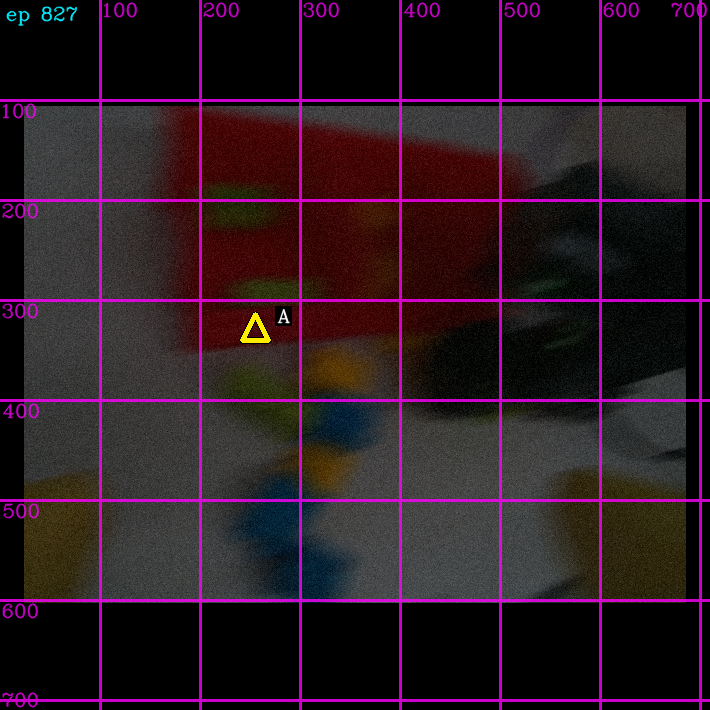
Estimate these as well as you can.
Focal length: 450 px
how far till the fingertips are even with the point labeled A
about 0.211m
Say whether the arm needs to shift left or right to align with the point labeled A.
left
